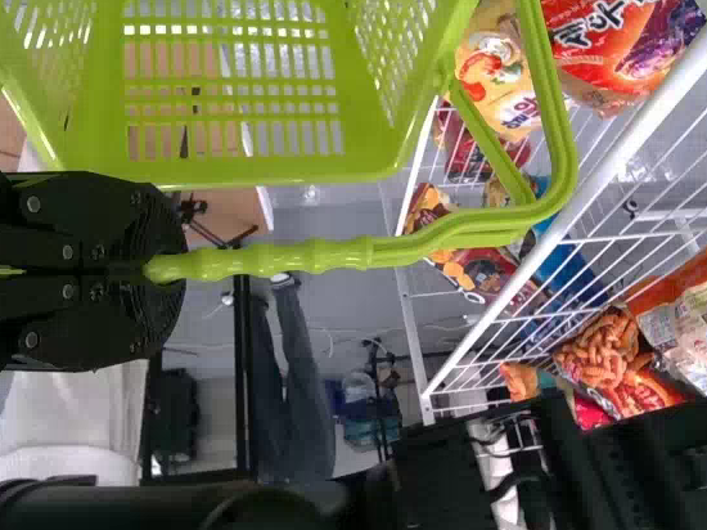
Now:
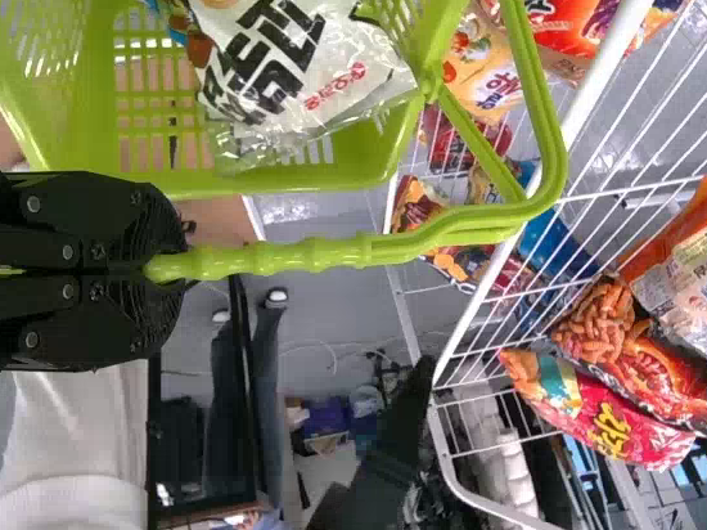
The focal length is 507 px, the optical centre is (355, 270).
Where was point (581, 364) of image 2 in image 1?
[580, 386]
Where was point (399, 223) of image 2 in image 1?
[411, 226]
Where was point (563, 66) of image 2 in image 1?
[593, 97]
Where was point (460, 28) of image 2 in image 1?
[494, 52]
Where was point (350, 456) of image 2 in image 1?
[339, 439]
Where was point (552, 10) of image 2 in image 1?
[588, 45]
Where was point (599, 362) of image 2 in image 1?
[599, 386]
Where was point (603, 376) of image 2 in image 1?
[601, 400]
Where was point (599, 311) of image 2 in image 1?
[604, 340]
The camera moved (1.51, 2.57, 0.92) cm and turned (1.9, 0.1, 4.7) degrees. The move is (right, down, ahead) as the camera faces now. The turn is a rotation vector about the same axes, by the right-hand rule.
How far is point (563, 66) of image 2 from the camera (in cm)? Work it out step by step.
In image 1: (593, 97)
Lens distortion: small
With the camera's turn undone = (593, 97) rotated by (-1.9, -0.1, -4.7) degrees = (575, 97)
Parallax in y = 97 - 66 = 31 px
Pixels from centre = 97 - 270 = -173 px
Depth = (focal length * move down - pixels from centre * move ahead) / parallax = (507 * 2.57 - (-173) * 0.92) / 31 = (1302.99 - (-159.16)) / 31 = 1462.15 / 31 = 47.2 cm
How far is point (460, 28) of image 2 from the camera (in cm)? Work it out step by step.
In image 1: (494, 52)
Lens distortion: small
With the camera's turn undone = (494, 52) rotated by (-1.9, -0.1, -4.7) degrees = (474, 61)
Parallax in y = 61 - 28 = 33 px
Pixels from centre = 61 - 270 = -209 px
Depth = (focal length * move down - pixels from centre * move ahead) / parallax = (507 * 2.57 - (-209) * 0.92) / 33 = (1302.99 - (-192.28)) / 33 = 1495.27 / 33 = 45.3 cm
